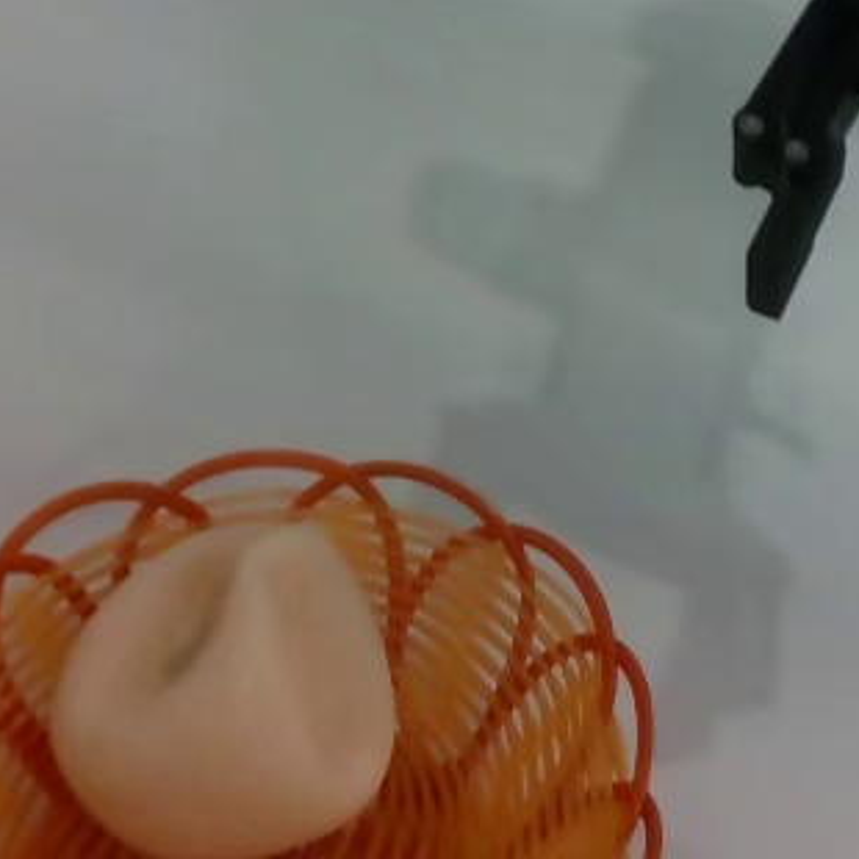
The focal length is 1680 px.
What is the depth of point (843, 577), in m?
0.421
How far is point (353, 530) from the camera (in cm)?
34.3
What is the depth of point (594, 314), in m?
0.478
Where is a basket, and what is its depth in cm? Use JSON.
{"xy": [552, 707], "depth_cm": 32.4}
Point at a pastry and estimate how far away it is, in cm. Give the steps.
Pixel: (225, 696)
Opposite edges: (59, 768), (377, 631)
Size in pixels = sqrt((377 - 59)**2 + (768 - 631)**2) = 346 px
Real size ~ 5.9 cm
Distance = focal length * real size / size in pixels = 1680 * 5.9 / 346 = 28.6 cm
